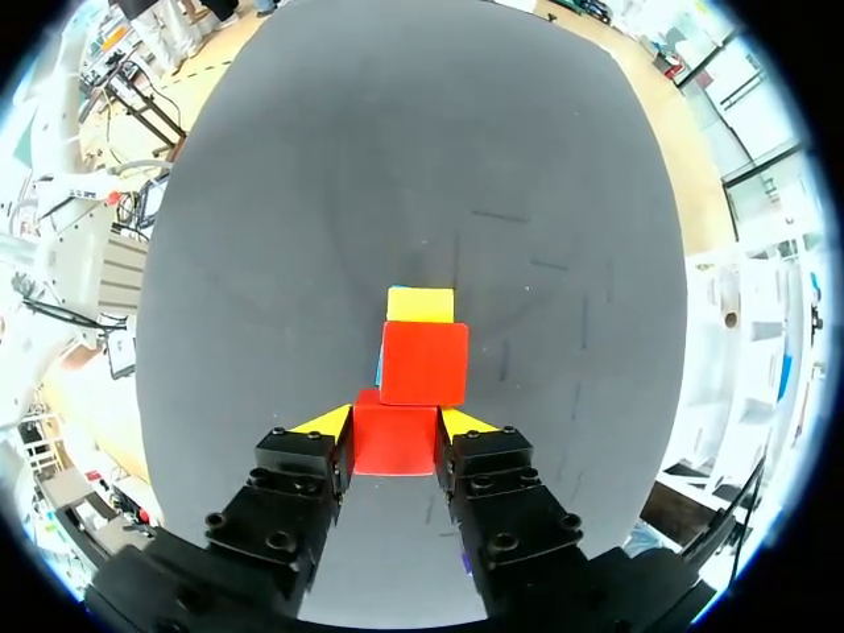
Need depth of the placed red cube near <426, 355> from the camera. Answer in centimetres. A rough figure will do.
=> 9 centimetres.
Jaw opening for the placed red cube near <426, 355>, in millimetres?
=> 29 millimetres.
